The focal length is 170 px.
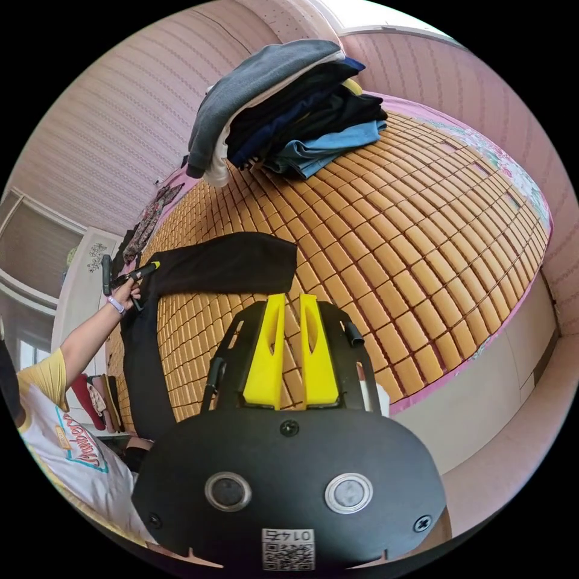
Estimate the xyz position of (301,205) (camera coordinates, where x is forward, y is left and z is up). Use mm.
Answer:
(232, -17, 135)

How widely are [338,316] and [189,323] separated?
292mm

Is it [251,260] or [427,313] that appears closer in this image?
[427,313]

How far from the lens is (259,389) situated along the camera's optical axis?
0.198 ft

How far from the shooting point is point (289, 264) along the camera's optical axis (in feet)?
0.703

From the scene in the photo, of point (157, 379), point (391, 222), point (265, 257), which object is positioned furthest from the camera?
point (157, 379)

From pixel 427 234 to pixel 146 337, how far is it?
580mm

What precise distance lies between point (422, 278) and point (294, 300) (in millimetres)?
144

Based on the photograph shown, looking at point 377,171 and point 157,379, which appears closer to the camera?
point 377,171

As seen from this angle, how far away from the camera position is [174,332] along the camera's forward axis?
0.981 feet

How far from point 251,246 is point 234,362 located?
0.697 ft

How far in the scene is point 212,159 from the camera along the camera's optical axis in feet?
0.565

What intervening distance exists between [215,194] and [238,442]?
0.507m

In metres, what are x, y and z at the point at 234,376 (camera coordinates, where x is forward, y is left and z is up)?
(0.064, 0.023, -0.034)

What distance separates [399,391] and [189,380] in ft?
1.035

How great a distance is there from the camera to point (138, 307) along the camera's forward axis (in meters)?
0.372

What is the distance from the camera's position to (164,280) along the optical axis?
14.12 inches

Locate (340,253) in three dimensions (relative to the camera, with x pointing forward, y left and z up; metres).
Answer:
(0.187, -0.058, 0.049)

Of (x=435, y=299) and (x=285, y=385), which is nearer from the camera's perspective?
(x=435, y=299)

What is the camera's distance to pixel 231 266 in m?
0.259

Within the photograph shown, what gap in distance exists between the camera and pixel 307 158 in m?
0.219

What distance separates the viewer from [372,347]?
14.8cm

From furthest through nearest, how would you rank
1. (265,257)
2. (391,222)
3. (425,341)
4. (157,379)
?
(157,379), (265,257), (391,222), (425,341)
